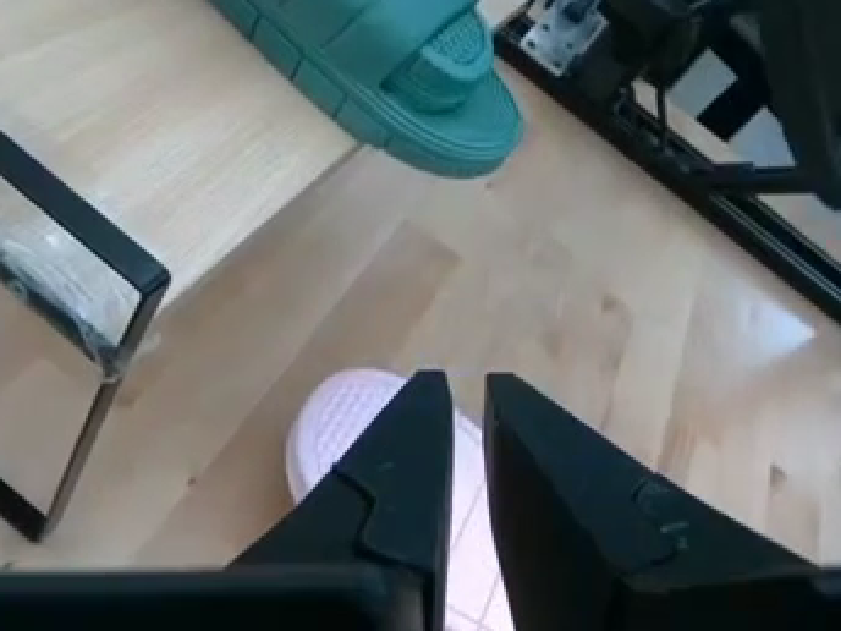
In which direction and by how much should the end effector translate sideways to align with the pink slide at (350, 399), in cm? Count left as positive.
3.6
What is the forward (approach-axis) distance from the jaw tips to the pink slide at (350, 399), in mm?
239
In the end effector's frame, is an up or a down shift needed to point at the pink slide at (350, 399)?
down
